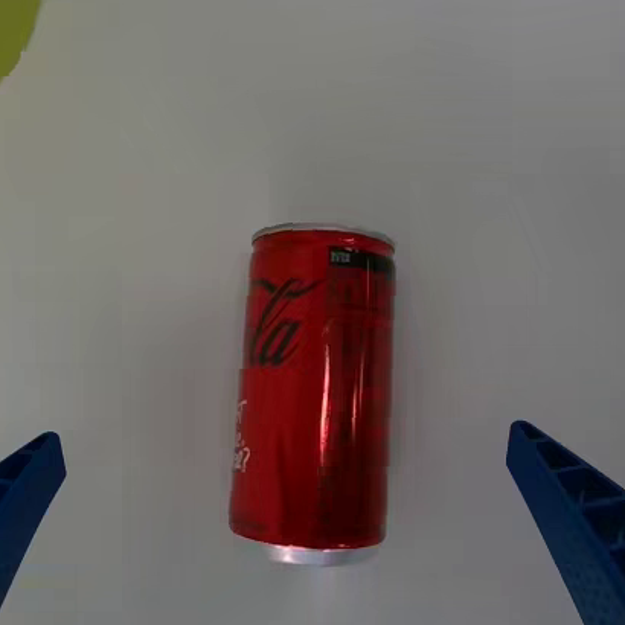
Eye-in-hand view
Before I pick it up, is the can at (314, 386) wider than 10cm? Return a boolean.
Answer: false
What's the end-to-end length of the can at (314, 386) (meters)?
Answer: 0.099m
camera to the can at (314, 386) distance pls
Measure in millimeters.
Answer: 188mm
